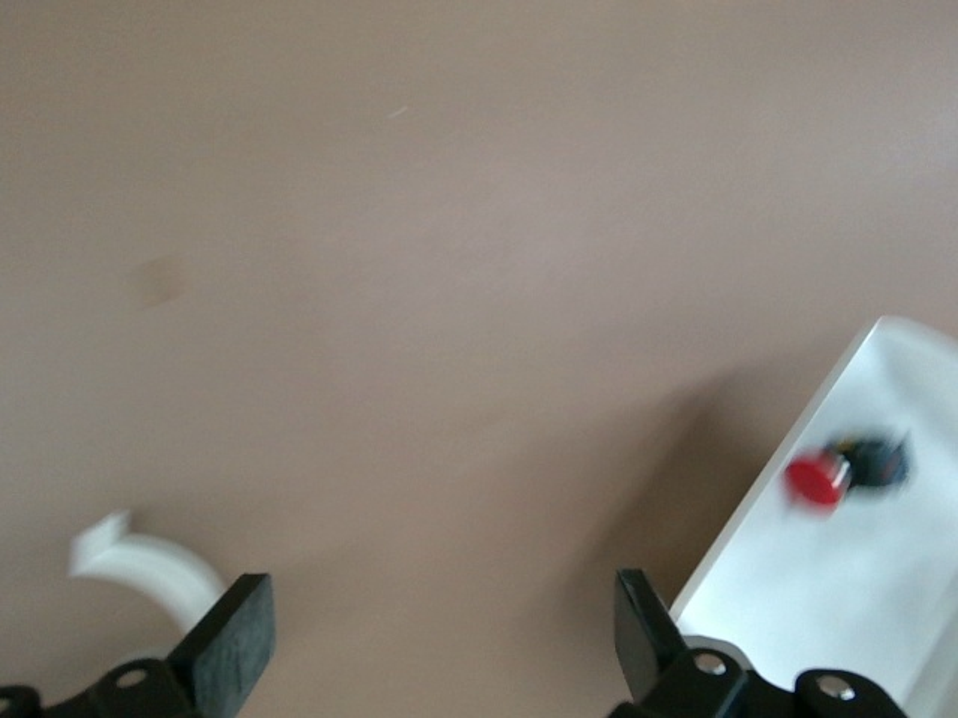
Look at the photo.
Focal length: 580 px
Quick one: lateral offset from the jaws to the button at (840, 471)? Roughly is fine.
right: 25 centimeters
What's the range from the camera to the button at (840, 471)? Roughly is fine.
40 centimeters
